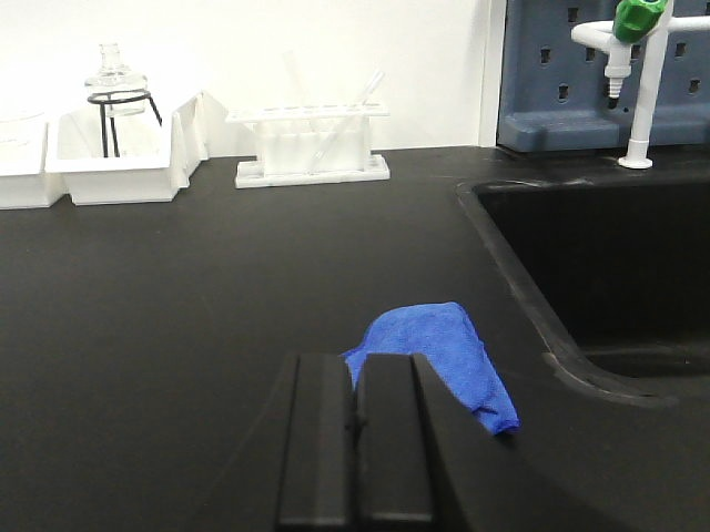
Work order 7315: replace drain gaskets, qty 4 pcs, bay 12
Between point <465, 513> and the black sink at <599, 267>, what's closest to the camera? Use a full sentence.

In this photo, of point <465, 513> and the black sink at <599, 267>, the one closer to the camera is point <465, 513>.

From where this photo was taken, how far away is point <148, 218>? Use a full sentence.

The estimated depth of point <148, 218> from the camera is 671 mm.

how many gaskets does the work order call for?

4 pcs

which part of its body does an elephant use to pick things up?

An elephant picks things up with its trunk.

How far apart, point to point, are point <148, 218> and the black sink at <599, 267>? Use a full sentence.

A straight line from point <148, 218> to the black sink at <599, 267> would be 602 mm long.

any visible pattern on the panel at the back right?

Rows of small slots or holes

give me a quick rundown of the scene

A dark gripper points out over a black countertop with a crumpled blue cloth just ahead of it. A black basin is on the right, with a white fixture with a green knob above it. White trays, a white rack and a clear glass vessel on a black stand sit along the back.

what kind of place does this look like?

A lab bench with a sink

